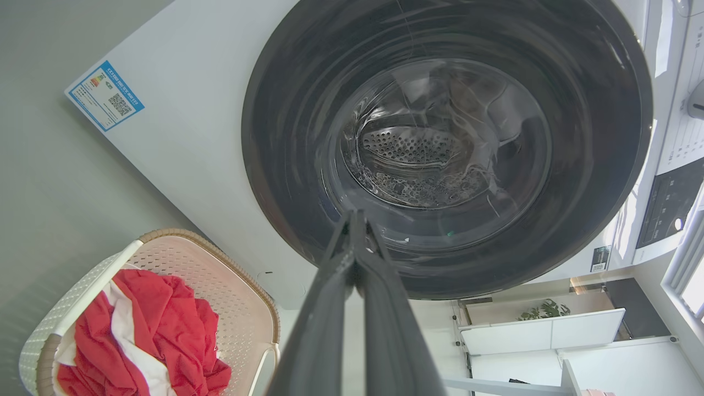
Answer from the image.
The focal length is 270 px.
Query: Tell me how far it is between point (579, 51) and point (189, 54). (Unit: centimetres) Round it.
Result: 43
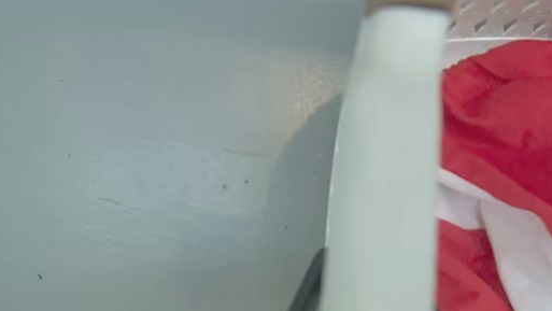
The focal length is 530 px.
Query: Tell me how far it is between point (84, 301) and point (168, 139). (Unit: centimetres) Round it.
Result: 7
